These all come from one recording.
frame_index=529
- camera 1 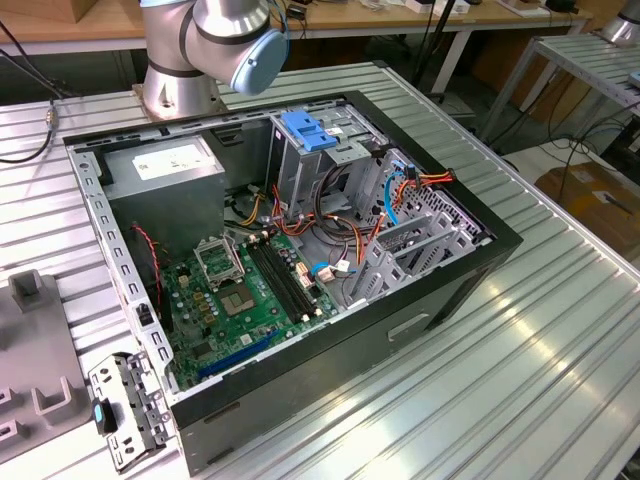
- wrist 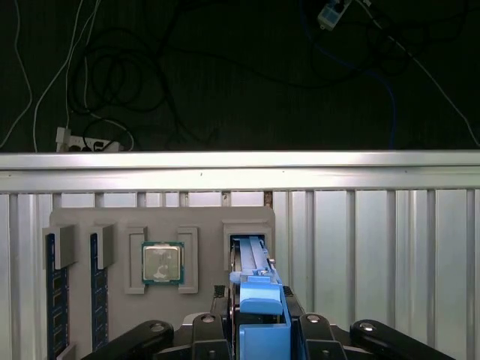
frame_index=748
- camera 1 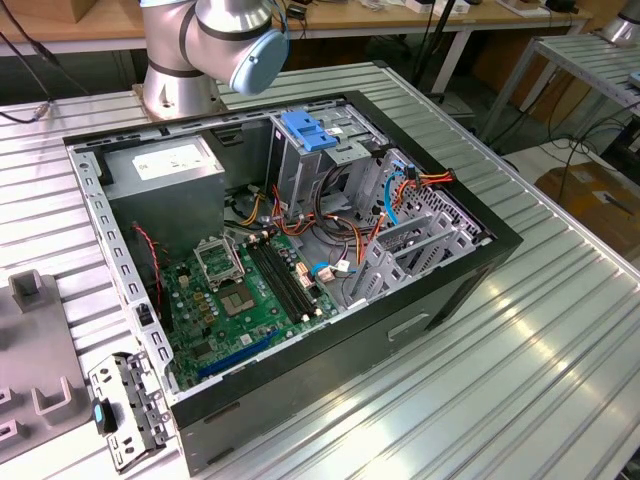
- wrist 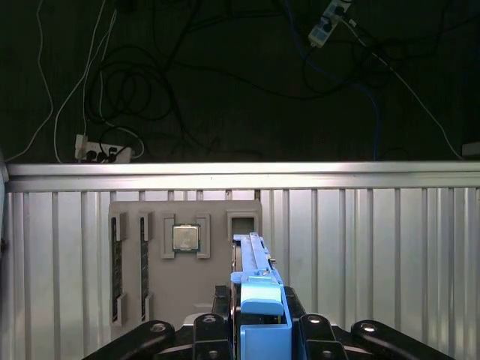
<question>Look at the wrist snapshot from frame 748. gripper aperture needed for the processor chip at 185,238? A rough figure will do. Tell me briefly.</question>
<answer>My estimate is 34 mm.</answer>
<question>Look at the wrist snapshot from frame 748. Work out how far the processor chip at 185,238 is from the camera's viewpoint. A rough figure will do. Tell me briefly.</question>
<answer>Somewhere near 385 mm.</answer>
